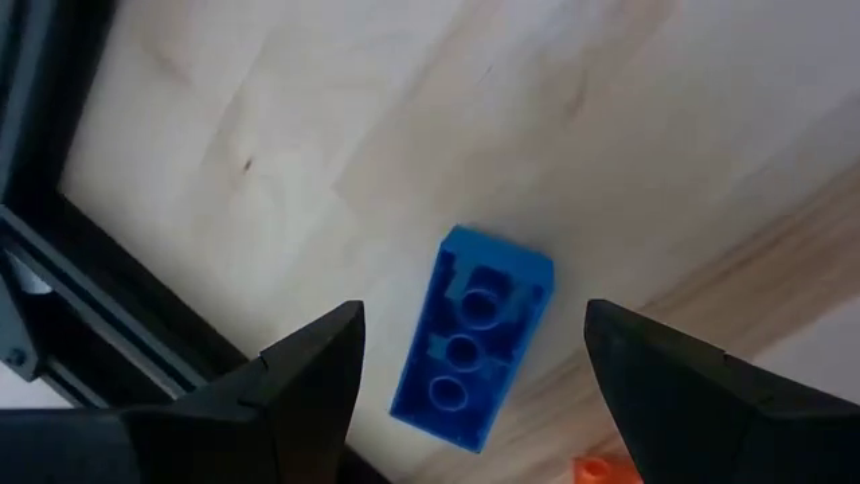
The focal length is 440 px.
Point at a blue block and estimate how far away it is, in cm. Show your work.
Location: (491, 283)
Edges: (421, 316), (521, 359)
Apparent size = √((521 − 421)² + (359 − 316)²) = 109 px
True size ≈ 3.2 cm
Distance = focal length × true size / apparent size = 440 × 3.2 / 109 = 12.9 cm
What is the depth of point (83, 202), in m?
0.186
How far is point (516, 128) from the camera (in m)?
0.128
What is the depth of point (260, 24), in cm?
13.8
